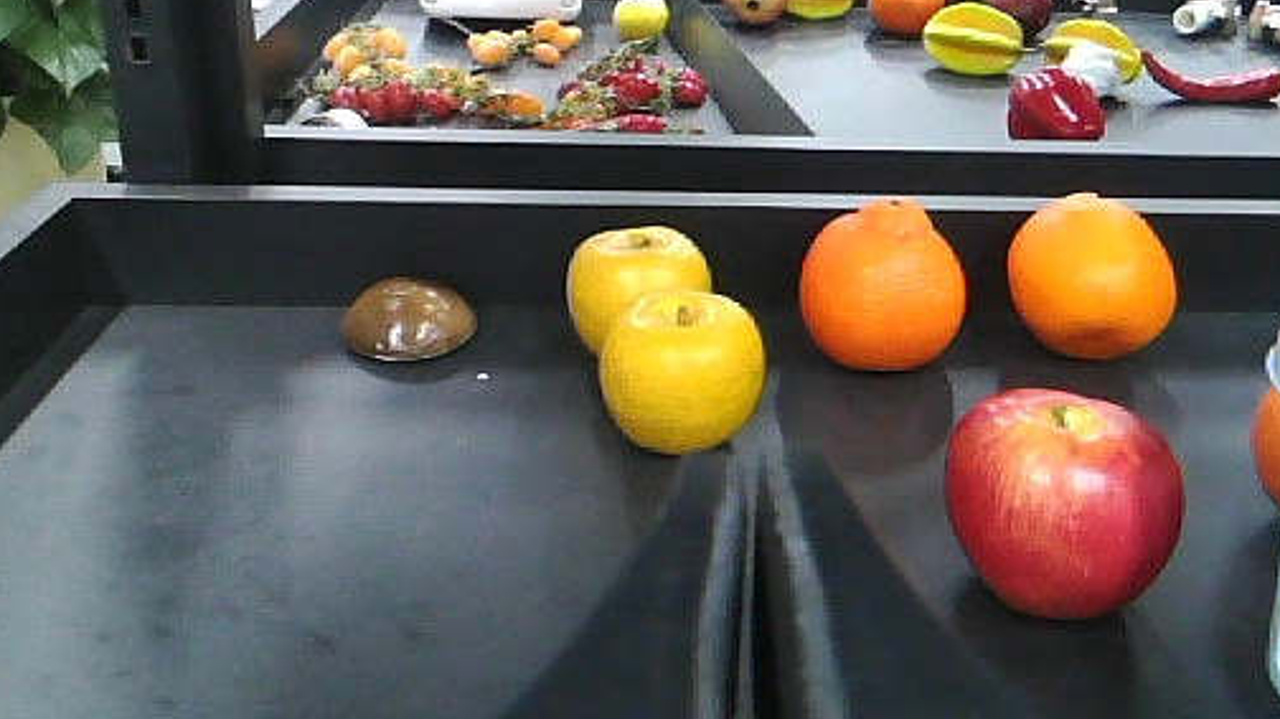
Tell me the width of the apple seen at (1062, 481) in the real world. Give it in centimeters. 9.3 cm
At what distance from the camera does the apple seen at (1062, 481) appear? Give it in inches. 19.7 in
